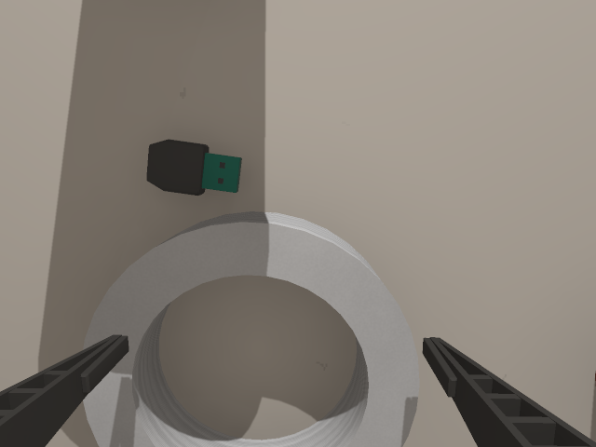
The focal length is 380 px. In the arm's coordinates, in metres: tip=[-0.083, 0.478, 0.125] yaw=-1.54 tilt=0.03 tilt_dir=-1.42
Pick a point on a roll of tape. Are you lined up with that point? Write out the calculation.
Roll of tape: at (252, 250)
Where the gripper would land: (279, 301)
Gap right in the picture ≈ -0.006 m
Gap up in the picture ≈ 0.026 m
Picture right, in the arm's axes = (cos(yaw), sin(yaw)) = (cos(-1.54), sin(-1.54)) = (0.031, -1.000)
Picture up, in the arm's axes = (-sin(yaw), cos(yaw)) = (1.000, 0.031)
Move = gap right × picture right + gap up × picture up = -0.006 × (0.031, -1.000) + 0.026 × (1.000, 0.031) = (0.026, 0.007) m
Goal = tip + move = (-0.083, 0.478) + (0.026, 0.007) = (-0.057, 0.485) m
Length of the move = √(0.026² + 0.007²) = 0.027 m
Lined up (within 0.02 m)? 0.027 ≥ 0.02, so no
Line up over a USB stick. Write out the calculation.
USB stick: at (191, 168)
Where the gripper would land: (279, 301)
Gap right in the picture ≈ -0.027 m
Gap up in the picture ≈ 0.051 m
Picture right, in the arm's axes = (cos(yaw), sin(yaw)) = (cos(-1.54), sin(-1.54)) = (0.031, -1.000)
Picture up, in the arm's axes = (-sin(yaw), cos(yaw)) = (1.000, 0.031)
Move = gap right × picture right + gap up × picture up = -0.027 × (0.031, -1.000) + 0.051 × (1.000, 0.031) = (0.050, 0.029) m
Goal = tip + move = (-0.083, 0.478) + (0.050, 0.029) = (-0.033, 0.507) m
Length of the move = √(0.050² + 0.029²) = 0.058 m
Already lined up (within 0.02 m)? 0.058 ≥ 0.02, so no
